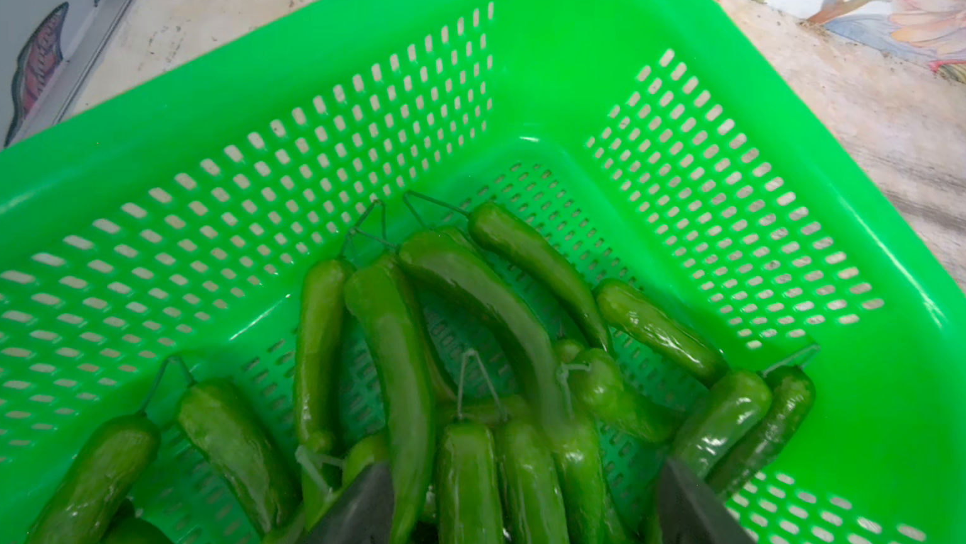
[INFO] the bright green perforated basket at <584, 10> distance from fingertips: 15.9 cm.
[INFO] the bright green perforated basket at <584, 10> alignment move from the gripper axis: Right 2.2 cm, then up 9.1 cm.
